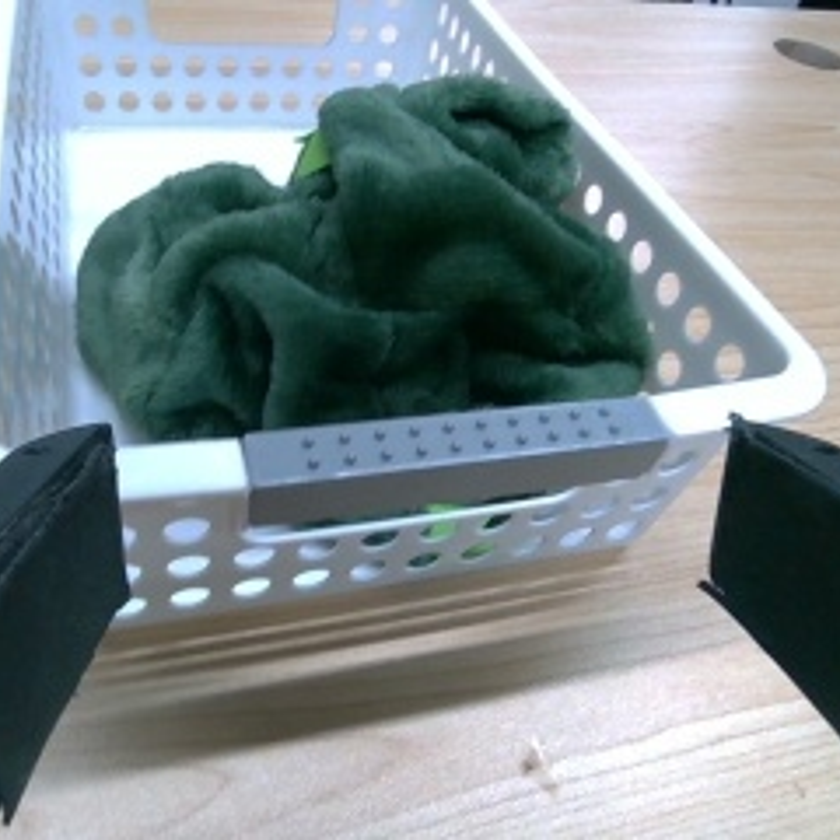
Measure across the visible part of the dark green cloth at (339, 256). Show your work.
Actual size: about 14.9 cm
Edge pixels: (80, 283), (592, 231)
Apparent size = sqrt((592 - 80)^2 + (283 - 231)^2) = 515 px
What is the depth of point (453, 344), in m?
0.195
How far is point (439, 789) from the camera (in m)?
0.168
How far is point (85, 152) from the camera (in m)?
0.317
